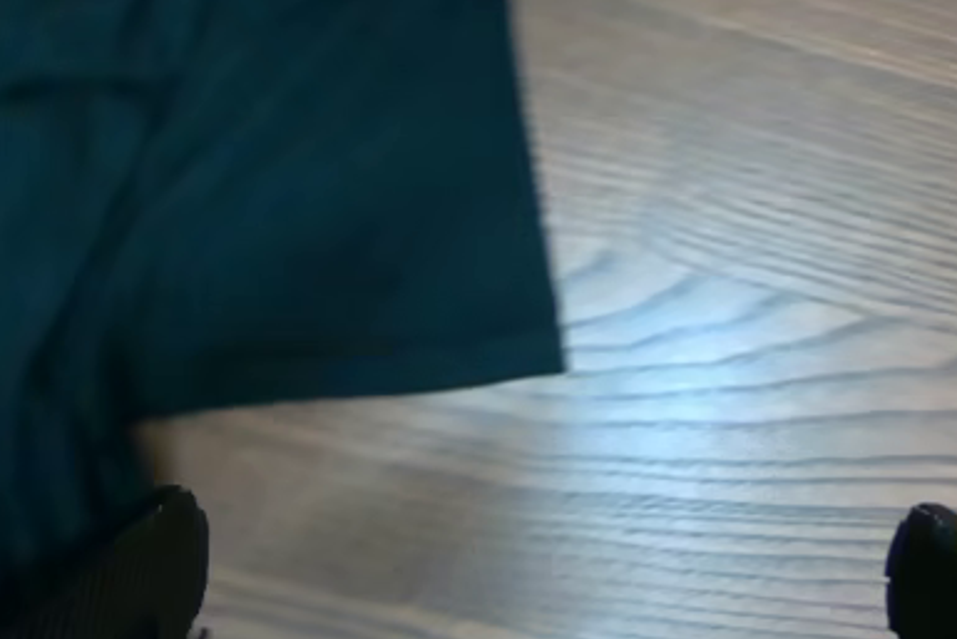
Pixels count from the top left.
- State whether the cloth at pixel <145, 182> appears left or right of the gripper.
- left
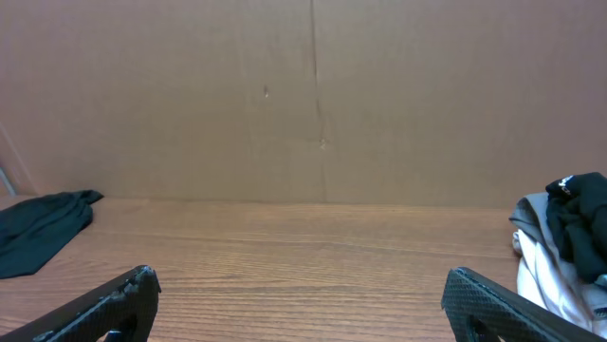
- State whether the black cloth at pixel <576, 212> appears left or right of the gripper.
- right
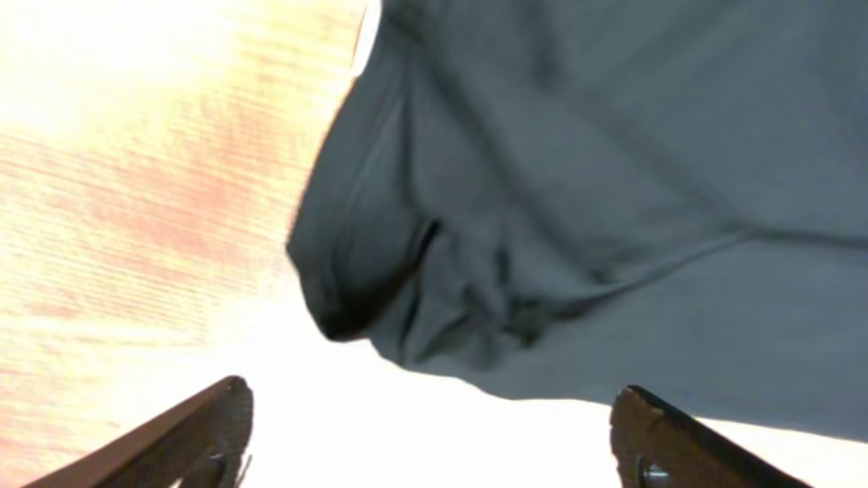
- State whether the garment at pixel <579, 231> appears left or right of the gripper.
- right
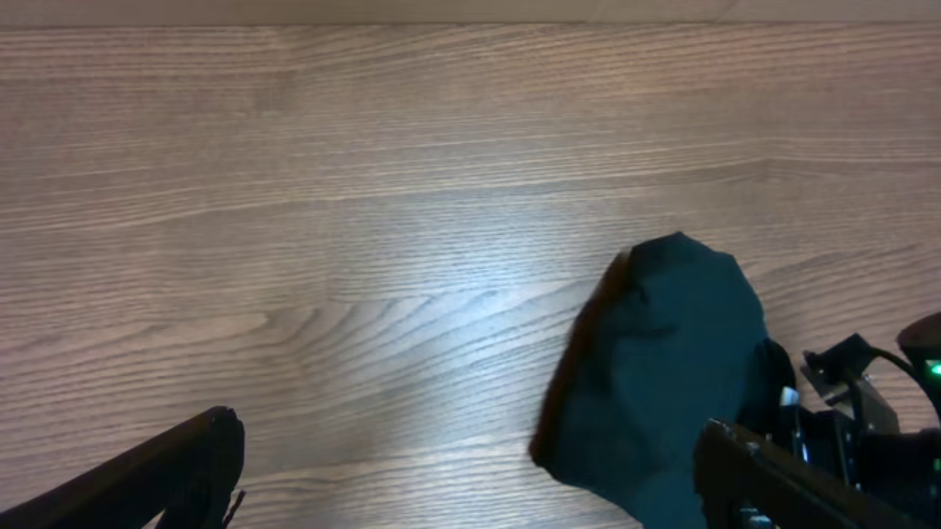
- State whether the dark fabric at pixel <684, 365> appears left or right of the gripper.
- right
